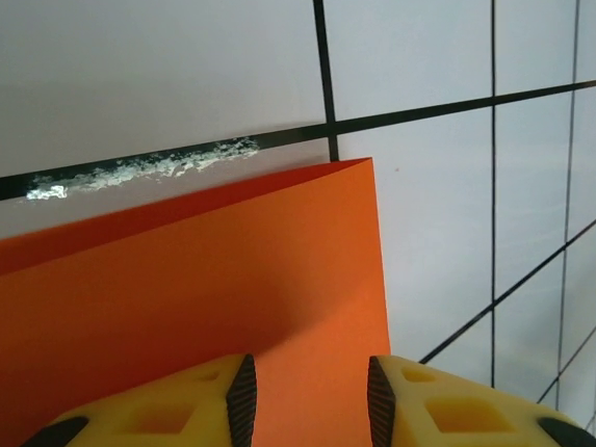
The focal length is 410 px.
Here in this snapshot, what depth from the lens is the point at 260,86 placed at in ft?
0.338

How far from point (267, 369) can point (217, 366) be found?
19 mm

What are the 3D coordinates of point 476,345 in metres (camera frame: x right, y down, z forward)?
(0.088, 0.060, 0.200)

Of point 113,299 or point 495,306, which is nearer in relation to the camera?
point 113,299

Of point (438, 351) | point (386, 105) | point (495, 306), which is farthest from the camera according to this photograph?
point (495, 306)

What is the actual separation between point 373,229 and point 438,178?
0.056 meters

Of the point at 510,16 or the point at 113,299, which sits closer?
the point at 113,299

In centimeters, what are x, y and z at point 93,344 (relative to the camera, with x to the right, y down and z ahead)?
(-3.6, 2.1, 7.2)

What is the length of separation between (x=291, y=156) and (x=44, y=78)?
5.9 cm

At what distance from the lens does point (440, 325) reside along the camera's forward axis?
0.572 feet

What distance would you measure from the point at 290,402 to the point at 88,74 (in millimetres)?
88

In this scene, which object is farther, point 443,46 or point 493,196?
point 493,196

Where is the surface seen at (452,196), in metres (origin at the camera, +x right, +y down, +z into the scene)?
(0.064, -0.011, 0.168)

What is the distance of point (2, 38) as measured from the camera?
0.230ft

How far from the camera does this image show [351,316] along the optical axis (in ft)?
0.380

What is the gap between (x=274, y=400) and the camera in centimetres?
10.2

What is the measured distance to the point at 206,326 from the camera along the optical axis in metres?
0.086

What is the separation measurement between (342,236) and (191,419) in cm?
6.0

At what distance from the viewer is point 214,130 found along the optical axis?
9.7 cm

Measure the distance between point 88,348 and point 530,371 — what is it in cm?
26.8

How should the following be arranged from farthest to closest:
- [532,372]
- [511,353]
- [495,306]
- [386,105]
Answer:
[532,372]
[511,353]
[495,306]
[386,105]

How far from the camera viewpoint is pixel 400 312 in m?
0.154

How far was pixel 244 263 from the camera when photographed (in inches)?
3.53
